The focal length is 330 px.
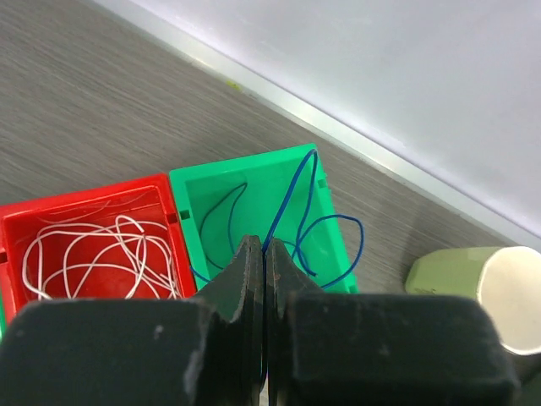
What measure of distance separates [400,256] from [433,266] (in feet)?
0.162

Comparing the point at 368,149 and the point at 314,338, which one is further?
the point at 368,149

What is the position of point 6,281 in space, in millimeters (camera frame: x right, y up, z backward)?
(-174, -50, -215)

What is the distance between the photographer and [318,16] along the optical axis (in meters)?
0.266

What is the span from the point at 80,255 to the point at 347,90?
0.297 meters

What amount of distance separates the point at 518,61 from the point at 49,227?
0.371 metres

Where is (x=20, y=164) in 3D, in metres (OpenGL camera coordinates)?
(-0.228, 0.037, -0.298)

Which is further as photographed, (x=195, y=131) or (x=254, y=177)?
(x=195, y=131)

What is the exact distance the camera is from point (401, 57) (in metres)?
0.265

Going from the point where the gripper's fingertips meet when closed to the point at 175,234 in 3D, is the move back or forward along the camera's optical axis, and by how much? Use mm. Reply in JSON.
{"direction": "forward", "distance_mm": 93}

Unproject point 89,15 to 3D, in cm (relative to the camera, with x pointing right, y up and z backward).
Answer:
(-18.4, 19.1, -33.2)

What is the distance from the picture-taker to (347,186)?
36.2 cm

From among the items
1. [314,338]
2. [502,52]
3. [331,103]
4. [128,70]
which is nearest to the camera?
[314,338]

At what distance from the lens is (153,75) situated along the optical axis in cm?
33.6

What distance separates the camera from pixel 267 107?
0.355 meters

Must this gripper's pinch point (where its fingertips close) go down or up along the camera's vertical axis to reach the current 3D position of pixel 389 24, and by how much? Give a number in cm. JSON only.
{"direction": "up", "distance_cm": 15.2}

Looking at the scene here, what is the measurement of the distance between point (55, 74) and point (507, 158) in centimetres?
44.4

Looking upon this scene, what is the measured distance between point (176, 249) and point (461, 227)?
324mm

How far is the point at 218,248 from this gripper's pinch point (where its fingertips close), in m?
0.180

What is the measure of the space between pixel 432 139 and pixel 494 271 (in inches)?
5.84

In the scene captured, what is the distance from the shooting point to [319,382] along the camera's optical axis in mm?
29

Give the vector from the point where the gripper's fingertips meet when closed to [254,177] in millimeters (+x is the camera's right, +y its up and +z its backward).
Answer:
(-12, 43, -145)

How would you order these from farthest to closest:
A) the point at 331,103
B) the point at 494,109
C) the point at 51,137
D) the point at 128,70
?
the point at 331,103
the point at 128,70
the point at 51,137
the point at 494,109

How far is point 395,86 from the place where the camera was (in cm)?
29.9

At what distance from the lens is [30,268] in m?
0.235

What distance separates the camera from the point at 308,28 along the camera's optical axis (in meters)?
0.282

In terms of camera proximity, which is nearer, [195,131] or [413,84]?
[413,84]
